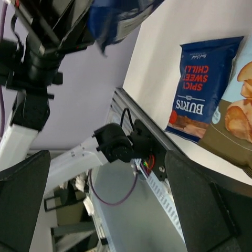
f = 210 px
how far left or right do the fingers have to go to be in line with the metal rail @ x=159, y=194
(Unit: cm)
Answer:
right by 12.8 centimetres
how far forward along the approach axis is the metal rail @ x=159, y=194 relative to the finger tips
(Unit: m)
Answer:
0.121 metres
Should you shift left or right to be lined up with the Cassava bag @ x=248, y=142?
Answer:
right
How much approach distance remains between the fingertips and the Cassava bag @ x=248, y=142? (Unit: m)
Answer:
0.069 metres
